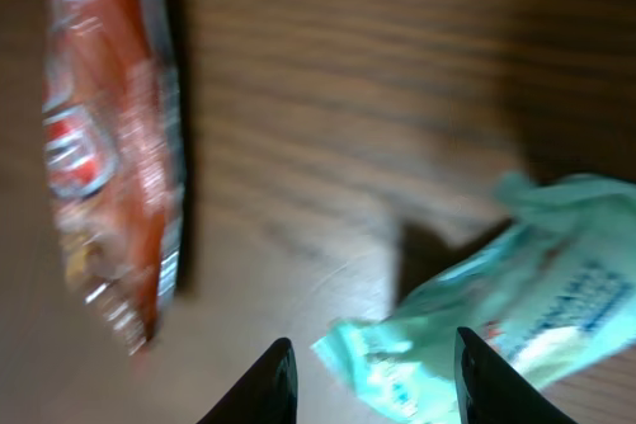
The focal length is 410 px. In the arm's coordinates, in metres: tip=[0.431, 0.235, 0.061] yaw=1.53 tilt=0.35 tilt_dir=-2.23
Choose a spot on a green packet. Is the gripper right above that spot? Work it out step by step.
Green packet: pixel (604, 265)
Where the gripper would land: (414, 269)
Offset right in the image: about 0.057 m
Offset up in the image: about 0.017 m
Image right, in the arm's axes = (cos(yaw), sin(yaw)) = (cos(1.53), sin(1.53)) = (0.041, 0.999)
Image up, in the arm's axes = (-sin(yaw), cos(yaw)) = (-0.999, 0.041)
Move = offset right * image right + offset up * image up = 0.057 * (0.041, 0.999) + 0.017 * (-0.999, 0.041) = (-0.015, 0.058) m
Goal = tip + move = (0.431, 0.235) + (-0.015, 0.058) = (0.416, 0.293) m
Distance to move = sqrt((-0.015)^2 + 0.058^2) = 0.060 m
Lined up (within 0.02 m)? 0.060 >= 0.02, so no
